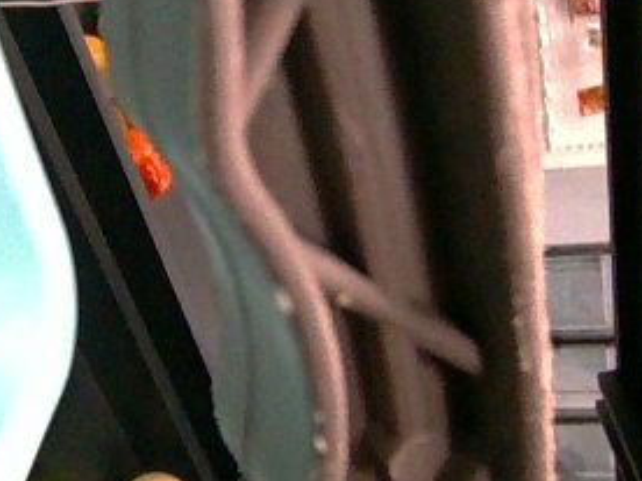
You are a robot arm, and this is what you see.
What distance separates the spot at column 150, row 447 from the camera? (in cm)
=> I'd say 103.3 centimeters.
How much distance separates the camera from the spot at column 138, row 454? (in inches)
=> Depth: 41.0 inches.
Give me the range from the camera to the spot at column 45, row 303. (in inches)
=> Close to 9.9 inches.
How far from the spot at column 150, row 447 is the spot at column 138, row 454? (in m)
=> Roughly 0.019 meters.
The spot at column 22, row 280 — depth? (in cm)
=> 25.5 centimeters from the camera.
